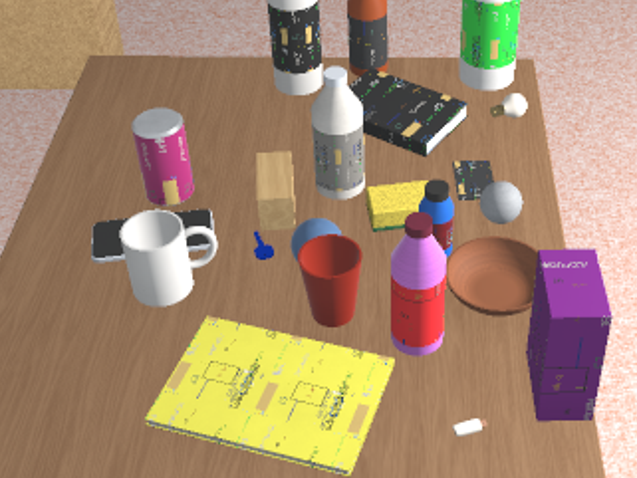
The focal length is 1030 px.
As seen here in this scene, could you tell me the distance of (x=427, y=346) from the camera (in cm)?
118.9

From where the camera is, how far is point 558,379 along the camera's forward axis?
107.0 cm

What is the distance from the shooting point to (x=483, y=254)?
4.244 ft

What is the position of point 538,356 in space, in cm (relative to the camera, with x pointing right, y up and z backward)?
(23.6, -12.6, -109.3)

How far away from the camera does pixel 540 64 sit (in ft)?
9.414

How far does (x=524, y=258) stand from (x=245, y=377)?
379mm

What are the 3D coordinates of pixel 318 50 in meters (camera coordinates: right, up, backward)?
(0.000, 0.289, -1.574)

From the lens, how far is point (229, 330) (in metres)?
1.232

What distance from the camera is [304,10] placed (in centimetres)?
150.9

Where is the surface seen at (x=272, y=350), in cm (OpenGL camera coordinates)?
(-5.2, -12.8, -120.4)

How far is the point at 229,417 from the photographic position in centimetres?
113.7

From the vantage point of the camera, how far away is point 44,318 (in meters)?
1.278

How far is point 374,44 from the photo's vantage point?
1.593 metres
